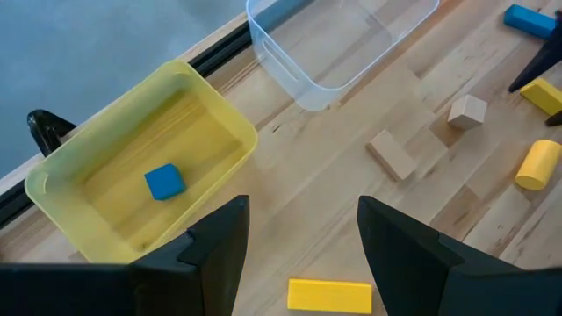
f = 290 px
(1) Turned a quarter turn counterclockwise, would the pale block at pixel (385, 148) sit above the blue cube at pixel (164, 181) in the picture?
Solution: Yes
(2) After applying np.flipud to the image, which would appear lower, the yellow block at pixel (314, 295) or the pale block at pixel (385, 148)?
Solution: The pale block
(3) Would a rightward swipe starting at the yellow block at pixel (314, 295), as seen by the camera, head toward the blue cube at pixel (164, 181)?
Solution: No
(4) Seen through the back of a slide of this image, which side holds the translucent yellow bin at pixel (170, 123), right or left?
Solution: Right
